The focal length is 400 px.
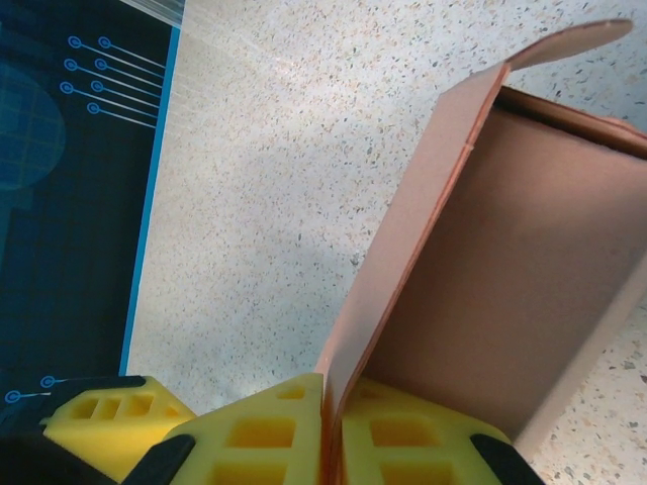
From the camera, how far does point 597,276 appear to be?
0.080 meters

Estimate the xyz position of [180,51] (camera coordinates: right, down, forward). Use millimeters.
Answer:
(-228, -309, 619)

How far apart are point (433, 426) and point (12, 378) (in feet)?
2.323

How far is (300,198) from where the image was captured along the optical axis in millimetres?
309

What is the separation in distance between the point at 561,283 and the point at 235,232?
0.333m

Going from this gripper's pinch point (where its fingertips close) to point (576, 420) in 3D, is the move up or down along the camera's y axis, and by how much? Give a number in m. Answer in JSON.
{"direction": "down", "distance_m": 0.032}

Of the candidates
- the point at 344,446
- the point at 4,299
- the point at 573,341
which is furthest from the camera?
the point at 4,299

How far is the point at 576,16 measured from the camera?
171 mm

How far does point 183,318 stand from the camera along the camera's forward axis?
17.81 inches

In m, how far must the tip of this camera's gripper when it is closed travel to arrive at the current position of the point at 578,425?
0.115

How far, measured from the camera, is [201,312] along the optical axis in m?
0.417

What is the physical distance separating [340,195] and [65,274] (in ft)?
1.768

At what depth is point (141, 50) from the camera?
67.2cm

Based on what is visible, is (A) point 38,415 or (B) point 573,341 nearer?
(B) point 573,341

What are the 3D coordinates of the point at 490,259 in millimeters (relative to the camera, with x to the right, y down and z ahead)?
(34, 3, 82)

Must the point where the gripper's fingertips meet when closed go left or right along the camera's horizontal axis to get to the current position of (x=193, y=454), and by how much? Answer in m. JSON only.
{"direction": "left", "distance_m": 0.021}

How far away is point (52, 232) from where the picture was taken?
0.598 meters

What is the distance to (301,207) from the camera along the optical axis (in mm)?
306

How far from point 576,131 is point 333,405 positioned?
75mm

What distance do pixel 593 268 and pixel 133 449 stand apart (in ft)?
0.557

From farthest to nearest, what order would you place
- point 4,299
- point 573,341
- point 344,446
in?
point 4,299 > point 573,341 > point 344,446

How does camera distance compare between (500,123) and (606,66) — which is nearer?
(500,123)

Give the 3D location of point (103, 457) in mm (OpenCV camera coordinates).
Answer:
(-89, 85, 158)

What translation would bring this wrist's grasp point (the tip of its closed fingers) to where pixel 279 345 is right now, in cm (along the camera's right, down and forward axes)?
(-3.6, 4.0, 20.8)

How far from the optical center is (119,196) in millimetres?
657

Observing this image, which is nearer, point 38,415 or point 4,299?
point 38,415

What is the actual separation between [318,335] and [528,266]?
7.95 inches
